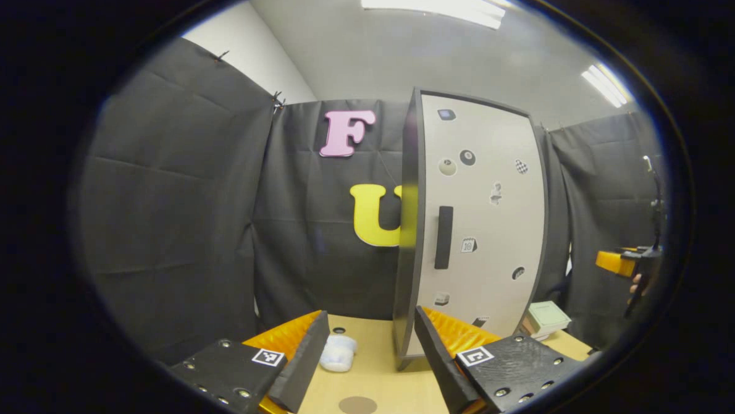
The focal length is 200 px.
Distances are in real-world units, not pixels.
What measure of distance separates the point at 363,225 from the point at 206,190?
0.72m

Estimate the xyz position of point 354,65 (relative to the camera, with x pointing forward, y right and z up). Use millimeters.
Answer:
(1763, -162, 1904)

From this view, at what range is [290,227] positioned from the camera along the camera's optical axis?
35.28 inches

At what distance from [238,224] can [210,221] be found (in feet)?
0.55

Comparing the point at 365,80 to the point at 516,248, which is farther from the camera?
the point at 365,80

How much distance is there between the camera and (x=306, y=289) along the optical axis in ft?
2.88

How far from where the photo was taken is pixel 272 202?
2.981ft

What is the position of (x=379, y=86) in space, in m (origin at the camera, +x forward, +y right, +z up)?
(2.128, 0.146, 1.798)

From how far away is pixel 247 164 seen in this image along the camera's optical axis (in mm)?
853

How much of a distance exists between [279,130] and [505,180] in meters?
1.10

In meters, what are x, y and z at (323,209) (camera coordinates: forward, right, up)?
(0.910, -0.208, -0.014)

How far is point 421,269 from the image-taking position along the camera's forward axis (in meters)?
0.37

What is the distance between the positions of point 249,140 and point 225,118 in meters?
0.21

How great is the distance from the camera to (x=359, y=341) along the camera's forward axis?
2.088 feet

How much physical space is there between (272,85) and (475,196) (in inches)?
76.81

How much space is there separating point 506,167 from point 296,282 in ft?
3.31

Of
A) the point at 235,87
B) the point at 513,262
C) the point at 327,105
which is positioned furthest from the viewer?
the point at 327,105

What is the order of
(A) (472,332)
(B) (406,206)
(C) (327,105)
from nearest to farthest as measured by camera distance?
(A) (472,332)
(B) (406,206)
(C) (327,105)

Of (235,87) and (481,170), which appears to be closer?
(481,170)

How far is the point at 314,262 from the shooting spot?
881mm

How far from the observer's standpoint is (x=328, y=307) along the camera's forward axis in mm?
869

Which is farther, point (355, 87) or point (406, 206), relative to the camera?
point (355, 87)

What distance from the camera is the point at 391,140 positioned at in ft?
3.16
